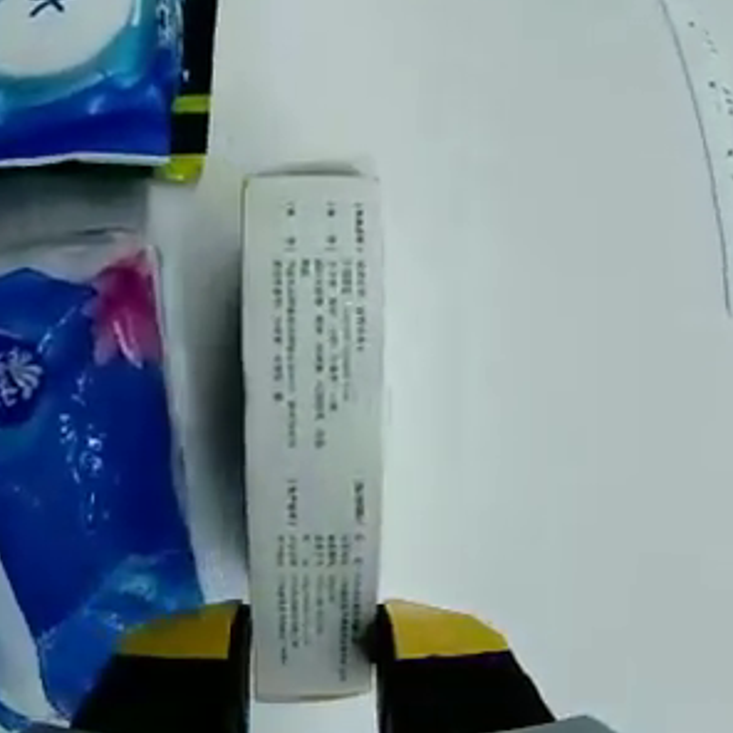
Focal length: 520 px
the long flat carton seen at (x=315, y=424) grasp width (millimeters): 26
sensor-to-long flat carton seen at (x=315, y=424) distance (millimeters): 101
